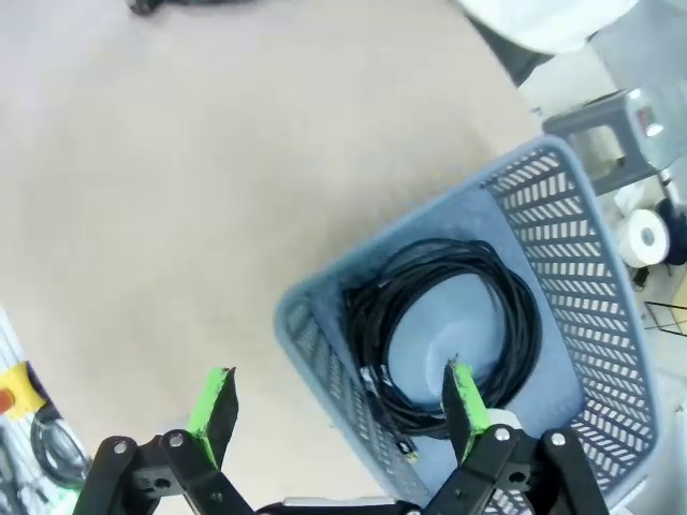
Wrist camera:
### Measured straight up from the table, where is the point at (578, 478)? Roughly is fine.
Roughly 272 mm.

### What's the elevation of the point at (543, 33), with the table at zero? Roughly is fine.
Roughly 26 mm.

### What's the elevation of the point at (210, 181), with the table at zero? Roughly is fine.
Roughly 0 mm.

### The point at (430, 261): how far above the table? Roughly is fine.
Roughly 17 mm.

